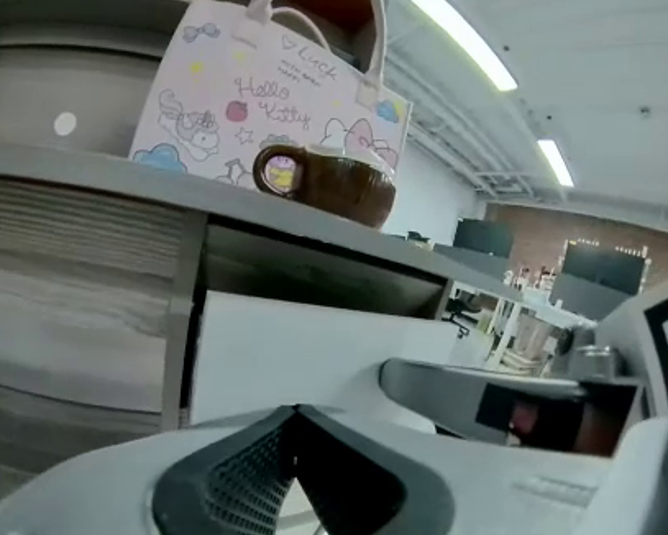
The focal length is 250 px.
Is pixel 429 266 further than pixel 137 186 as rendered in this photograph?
Yes

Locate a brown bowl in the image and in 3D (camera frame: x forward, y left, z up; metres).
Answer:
[327, 184], at (0.197, 0.005, 0.067)

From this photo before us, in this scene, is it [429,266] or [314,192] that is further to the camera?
[314,192]

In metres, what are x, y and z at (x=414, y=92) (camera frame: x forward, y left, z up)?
(2.630, -0.999, 2.086)

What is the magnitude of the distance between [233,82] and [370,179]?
200 millimetres

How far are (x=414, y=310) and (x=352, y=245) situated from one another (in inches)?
6.01

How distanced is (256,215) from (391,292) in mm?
146

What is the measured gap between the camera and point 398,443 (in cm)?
7.2

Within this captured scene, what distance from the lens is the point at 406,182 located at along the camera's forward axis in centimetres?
396.1

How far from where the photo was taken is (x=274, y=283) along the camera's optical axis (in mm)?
158

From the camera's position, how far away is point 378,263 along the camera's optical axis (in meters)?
0.179

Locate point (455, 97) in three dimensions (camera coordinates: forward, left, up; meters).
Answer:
(2.621, -1.516, 2.069)

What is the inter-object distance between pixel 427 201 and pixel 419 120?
4.453 ft

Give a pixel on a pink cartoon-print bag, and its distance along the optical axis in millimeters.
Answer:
(271, 99), 261 millimeters

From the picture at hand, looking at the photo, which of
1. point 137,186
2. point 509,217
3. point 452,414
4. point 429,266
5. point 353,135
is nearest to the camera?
point 137,186

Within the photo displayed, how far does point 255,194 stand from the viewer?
0.274 ft

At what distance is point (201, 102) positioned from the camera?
22.0 centimetres

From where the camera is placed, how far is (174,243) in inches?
4.18

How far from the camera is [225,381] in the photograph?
10.6cm
